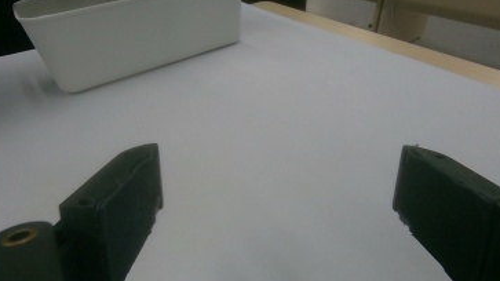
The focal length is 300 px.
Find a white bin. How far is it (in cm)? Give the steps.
Pixel: (105, 32)
Endpoints: (36, 48), (240, 11)
Span in the image = sqrt((240 - 36)**2 + (48 - 11)**2) = 207 px
Physical span ~ 26.4 cm
Distance = focal length * physical span / span in the image = 300 * 26.4 / 207 = 38.3 cm
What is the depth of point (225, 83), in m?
0.375
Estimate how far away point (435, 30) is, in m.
2.209
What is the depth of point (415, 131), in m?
0.289
